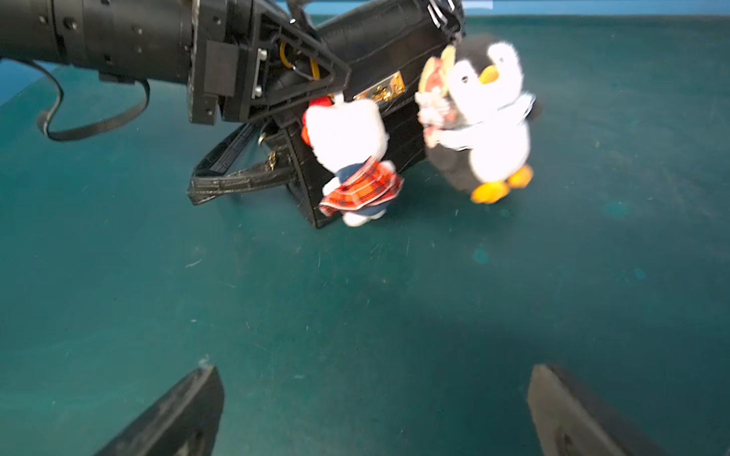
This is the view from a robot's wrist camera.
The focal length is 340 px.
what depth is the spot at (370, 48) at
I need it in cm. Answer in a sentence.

Seen from the camera, the spot at (370, 48) lies at a depth of 25 cm.

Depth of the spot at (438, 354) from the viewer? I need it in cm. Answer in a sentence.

The spot at (438, 354) appears at a camera distance of 24 cm.

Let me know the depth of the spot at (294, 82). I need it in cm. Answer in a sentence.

From the viewpoint of this photo, the spot at (294, 82) is 22 cm away.

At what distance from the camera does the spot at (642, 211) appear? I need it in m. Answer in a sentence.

Measured from the camera, the spot at (642, 211) is 0.27 m away.

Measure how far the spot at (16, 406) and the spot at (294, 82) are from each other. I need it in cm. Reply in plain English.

Straight-line distance, the spot at (16, 406) to the spot at (294, 82): 31 cm.

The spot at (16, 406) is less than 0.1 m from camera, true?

No.

